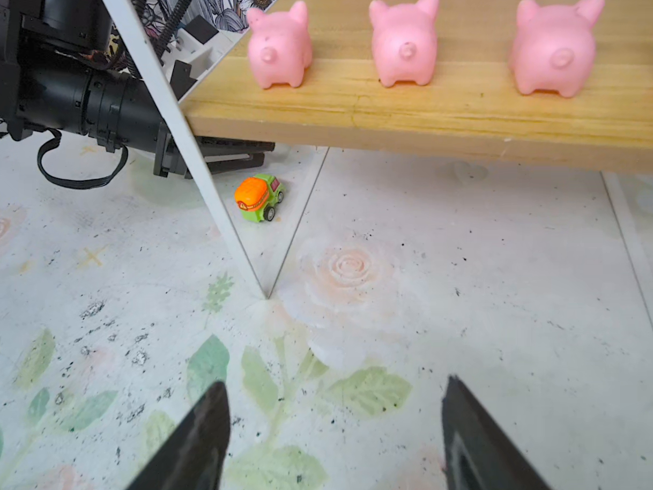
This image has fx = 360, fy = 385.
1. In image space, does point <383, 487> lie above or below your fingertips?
Below
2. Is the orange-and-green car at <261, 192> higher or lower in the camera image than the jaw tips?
Higher
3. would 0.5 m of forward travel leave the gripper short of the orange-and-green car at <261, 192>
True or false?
False
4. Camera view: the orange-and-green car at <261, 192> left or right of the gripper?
Left
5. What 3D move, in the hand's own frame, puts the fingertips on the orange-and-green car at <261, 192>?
0.064 m to the left, 0.060 m down and 0.232 m forward
